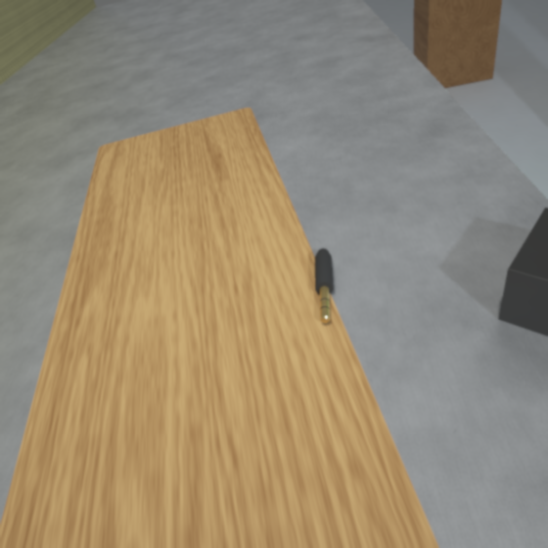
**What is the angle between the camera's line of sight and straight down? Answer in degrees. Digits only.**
50

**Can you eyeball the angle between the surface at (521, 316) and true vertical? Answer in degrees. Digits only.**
0

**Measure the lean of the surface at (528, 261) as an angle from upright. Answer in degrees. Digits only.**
90

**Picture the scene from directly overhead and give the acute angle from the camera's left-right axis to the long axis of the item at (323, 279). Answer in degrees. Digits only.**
86

